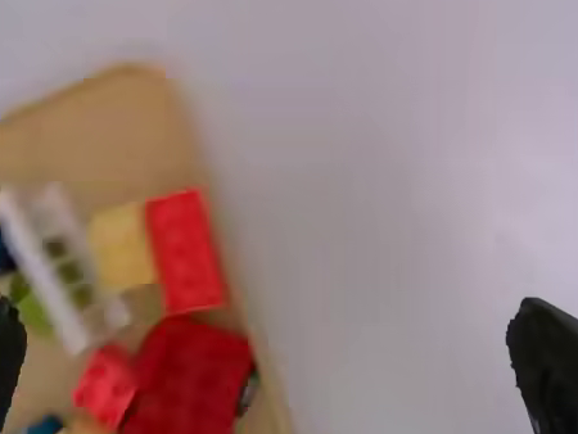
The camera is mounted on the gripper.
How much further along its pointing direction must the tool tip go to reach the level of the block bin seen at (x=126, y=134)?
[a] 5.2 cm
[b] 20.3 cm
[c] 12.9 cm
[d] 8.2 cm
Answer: [b]
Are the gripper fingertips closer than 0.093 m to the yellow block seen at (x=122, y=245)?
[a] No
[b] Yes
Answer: [a]
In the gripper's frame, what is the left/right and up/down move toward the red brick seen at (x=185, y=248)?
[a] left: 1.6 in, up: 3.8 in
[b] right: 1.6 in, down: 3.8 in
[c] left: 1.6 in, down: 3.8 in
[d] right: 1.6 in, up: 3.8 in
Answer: [c]
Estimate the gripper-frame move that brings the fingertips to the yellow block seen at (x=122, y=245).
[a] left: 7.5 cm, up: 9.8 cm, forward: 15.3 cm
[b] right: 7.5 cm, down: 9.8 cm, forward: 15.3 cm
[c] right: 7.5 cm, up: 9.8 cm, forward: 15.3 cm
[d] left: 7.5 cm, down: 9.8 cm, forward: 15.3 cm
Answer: [d]
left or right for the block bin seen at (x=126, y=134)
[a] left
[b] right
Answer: [a]
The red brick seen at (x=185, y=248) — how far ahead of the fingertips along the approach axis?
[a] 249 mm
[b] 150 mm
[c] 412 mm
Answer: [b]
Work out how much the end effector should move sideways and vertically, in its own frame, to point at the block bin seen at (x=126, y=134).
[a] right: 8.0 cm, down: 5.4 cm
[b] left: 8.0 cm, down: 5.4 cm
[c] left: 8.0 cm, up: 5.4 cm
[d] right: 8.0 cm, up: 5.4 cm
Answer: [b]
